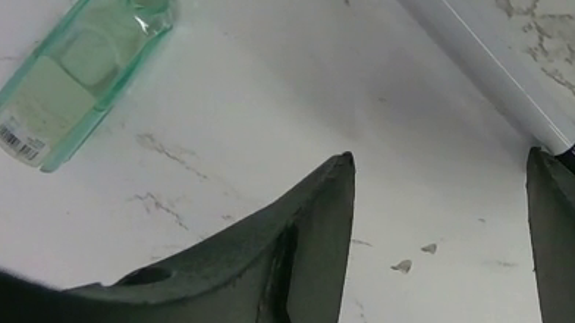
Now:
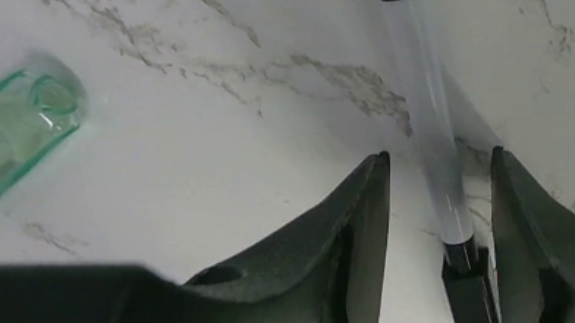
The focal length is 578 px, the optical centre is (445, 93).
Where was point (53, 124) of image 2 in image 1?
[146, 25]
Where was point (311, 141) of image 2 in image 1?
[403, 30]
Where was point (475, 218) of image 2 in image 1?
out of view
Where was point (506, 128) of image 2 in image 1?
out of view
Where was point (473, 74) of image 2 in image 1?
out of view
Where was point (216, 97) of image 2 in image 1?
out of view
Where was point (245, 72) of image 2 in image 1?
out of view
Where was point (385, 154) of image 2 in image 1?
on the gripper
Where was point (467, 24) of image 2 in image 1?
out of view
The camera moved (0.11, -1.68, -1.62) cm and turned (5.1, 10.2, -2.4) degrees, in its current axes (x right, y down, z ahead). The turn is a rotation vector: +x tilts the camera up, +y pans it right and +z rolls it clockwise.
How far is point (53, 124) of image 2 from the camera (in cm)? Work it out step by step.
Same point in image 1: (146, 25)
Lens distortion: small
Without the rotation = (146, 25) rotated by (-5.1, -10.2, 2.4) degrees = (6, 56)
Shift in y = 56 - 124 = -68 px
Pixels from centre = 56 - 93 = -37 px
Depth = (focal length * move down - pixels from centre * move ahead) / shift = (578 * (-1.68) - (-37) * (-1.62)) / (-68) = (-971.04 - 59.94) / (-68) = -1030.98 / (-68) = 15.2 cm
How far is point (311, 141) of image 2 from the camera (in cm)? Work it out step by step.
Same point in image 1: (403, 30)
Lens distortion: small
Without the rotation = (403, 30) rotated by (-5.1, -10.2, 2.4) degrees = (299, 77)
Shift in y = 77 - 141 = -64 px
Pixels from centre = 77 - 93 = -16 px
Depth = (focal length * move down - pixels from centre * move ahead) / shift = (578 * (-1.68) - (-16) * (-1.62)) / (-64) = (-971.04 - 25.92) / (-64) = -996.96 / (-64) = 15.6 cm
